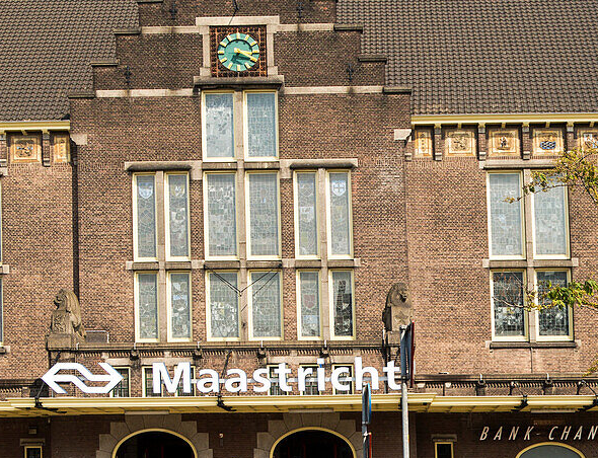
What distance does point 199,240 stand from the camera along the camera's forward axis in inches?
1437

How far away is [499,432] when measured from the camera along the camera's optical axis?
36.5m

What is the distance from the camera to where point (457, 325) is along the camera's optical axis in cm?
3727

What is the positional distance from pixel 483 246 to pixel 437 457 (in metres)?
6.30

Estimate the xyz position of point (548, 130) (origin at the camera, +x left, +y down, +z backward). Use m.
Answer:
(-7.38, -2.93, -37.95)

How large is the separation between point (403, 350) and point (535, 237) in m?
23.2

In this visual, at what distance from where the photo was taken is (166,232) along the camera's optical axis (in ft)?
120

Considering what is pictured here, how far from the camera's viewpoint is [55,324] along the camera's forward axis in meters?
35.3

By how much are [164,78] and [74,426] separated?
10437mm

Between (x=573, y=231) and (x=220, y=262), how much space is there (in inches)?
414

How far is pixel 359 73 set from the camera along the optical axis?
1458 inches

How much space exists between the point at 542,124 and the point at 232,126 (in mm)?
9176

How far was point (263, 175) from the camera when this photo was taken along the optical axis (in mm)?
36801

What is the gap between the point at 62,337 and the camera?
3499cm

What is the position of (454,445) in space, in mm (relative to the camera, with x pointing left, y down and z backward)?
(-4466, 6231, -36650)

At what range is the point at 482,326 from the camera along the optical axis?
37.4 metres

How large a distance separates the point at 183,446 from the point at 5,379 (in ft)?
18.0

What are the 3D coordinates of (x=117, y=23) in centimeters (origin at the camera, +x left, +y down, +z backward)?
(622, -703, -4283)
